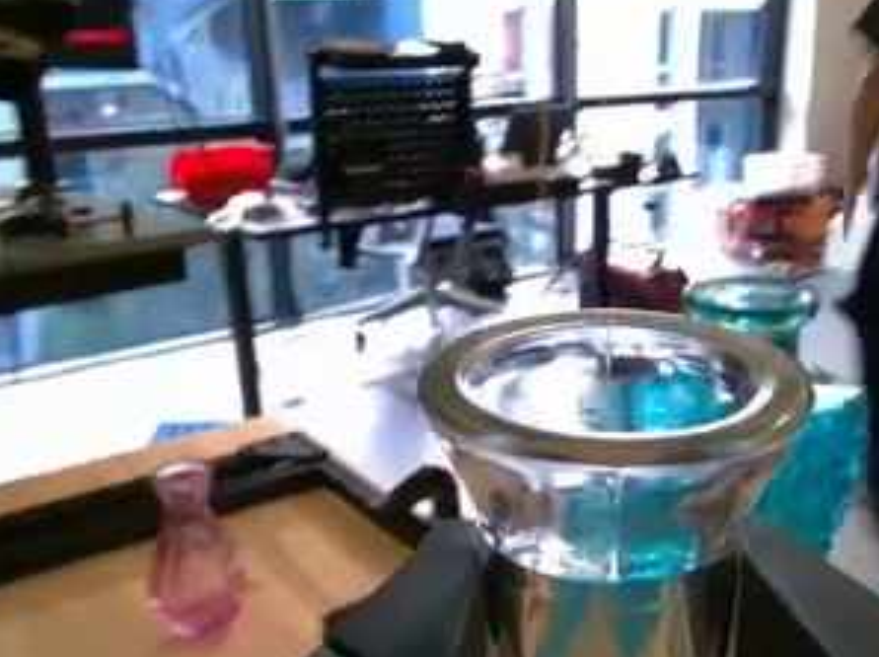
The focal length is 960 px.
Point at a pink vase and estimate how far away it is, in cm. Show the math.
Location: (196, 584)
Edges: (160, 472), (214, 635)
Size in the image = √((214 - 160)² + (635 - 472)²) = 172 px
Physical size ≈ 11.1 cm
Depth = focal length · physical size / size in the image = 960 · 11.1 / 172 = 62.0 cm
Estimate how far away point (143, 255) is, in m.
1.118
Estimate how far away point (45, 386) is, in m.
3.471
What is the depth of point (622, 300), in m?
3.555
